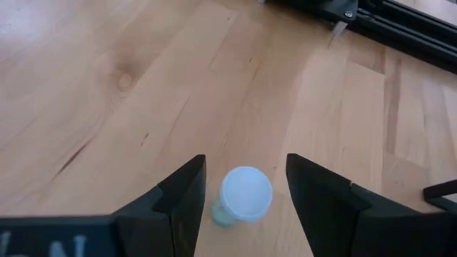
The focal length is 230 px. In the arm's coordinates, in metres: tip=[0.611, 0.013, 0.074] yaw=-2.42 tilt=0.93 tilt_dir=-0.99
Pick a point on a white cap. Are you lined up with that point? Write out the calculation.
White cap: at (246, 190)
Going straight down, the gripper lands at: (242, 173)
Gap right in the picture ≈ 0.002 m
Gap up in the picture ≈ -0.008 m
Picture right, in the arm's axes = (cos(yaw), sin(yaw)) = (cos(-2.42), sin(-2.42)) = (-0.751, -0.661)
Picture up, in the arm's axes = (-sin(yaw), cos(yaw)) = (0.661, -0.751)
Move = gap right * picture right + gap up * picture up = 0.002 * (-0.751, -0.661) + (-0.008) * (0.661, -0.751) = (-0.007, 0.005) m
Goal = tip + move = (0.611, 0.013) + (-0.007, 0.005) = (0.604, 0.018) m
Distance to move = sqrt((-0.007)^2 + 0.005^2) = 0.009 m
Lined up (within 0.02 m)? 0.009 < 0.02, so yes
